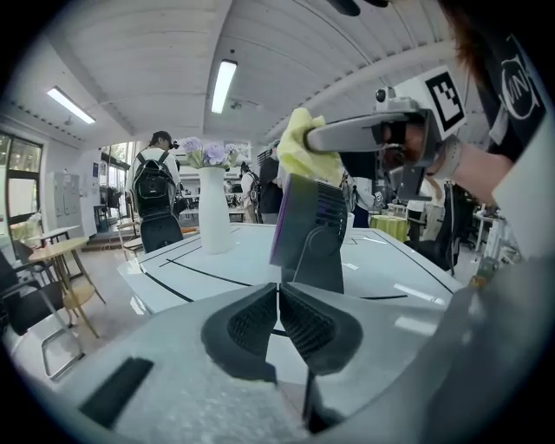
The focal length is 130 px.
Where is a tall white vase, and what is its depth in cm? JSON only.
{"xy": [217, 241], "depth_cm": 34.4}
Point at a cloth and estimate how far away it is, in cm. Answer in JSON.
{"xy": [299, 160], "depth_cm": 13.5}
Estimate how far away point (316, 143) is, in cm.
12.1
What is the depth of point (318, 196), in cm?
15.0
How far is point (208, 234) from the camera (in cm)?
33.6
